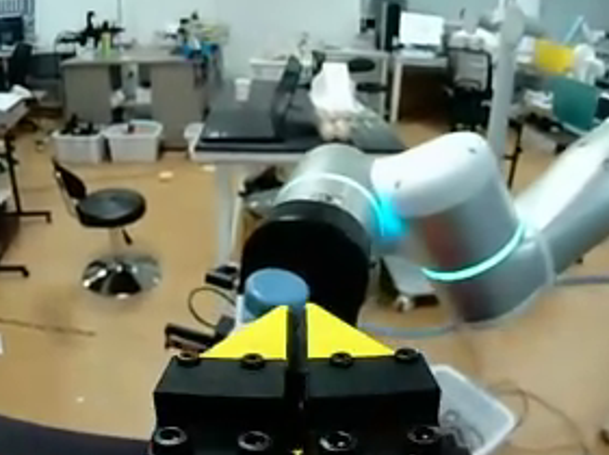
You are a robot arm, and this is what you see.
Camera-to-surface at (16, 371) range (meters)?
1.40 m
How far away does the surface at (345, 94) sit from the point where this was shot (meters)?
1.82 m
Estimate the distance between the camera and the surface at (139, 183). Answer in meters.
2.95 m
